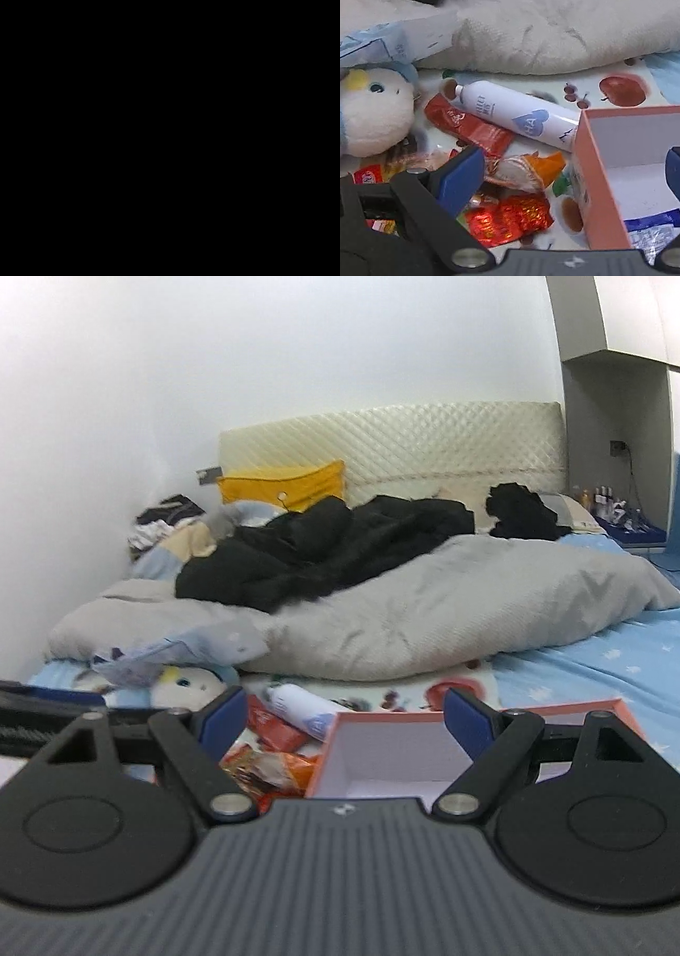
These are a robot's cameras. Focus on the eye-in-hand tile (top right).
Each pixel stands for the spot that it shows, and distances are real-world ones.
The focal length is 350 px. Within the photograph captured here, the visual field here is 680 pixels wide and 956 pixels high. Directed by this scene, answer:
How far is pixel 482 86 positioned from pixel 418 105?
0.394 feet

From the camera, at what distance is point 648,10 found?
25.46 inches

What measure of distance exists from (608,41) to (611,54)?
0.084ft

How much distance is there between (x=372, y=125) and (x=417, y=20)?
0.146 meters

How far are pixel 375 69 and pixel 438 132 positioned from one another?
133mm

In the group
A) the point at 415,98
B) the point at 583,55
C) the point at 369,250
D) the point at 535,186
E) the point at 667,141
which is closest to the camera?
the point at 369,250

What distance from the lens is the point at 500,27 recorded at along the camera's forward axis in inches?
23.63

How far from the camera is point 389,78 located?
47.4cm

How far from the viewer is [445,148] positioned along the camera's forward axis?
516 mm

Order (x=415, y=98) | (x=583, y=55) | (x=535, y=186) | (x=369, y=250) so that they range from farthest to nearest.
(x=583, y=55) → (x=415, y=98) → (x=535, y=186) → (x=369, y=250)

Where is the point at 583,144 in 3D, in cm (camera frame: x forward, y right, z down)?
(41.4, 8.5, 0.8)

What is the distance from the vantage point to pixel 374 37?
41.4 centimetres

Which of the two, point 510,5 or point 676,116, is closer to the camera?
point 676,116

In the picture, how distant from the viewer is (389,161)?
1.600 ft

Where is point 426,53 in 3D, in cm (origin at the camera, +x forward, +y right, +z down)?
(52.6, -13.1, -12.4)

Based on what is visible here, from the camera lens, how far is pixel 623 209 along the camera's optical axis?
0.453 meters

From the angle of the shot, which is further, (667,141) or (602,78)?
(602,78)

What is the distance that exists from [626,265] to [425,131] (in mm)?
500

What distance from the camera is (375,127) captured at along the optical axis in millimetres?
438

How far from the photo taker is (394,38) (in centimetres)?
42.7

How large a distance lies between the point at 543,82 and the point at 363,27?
13.43 inches

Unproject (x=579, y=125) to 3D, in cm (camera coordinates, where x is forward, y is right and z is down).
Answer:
(42.3, 8.4, -1.4)

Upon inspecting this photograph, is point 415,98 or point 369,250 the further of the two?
point 415,98
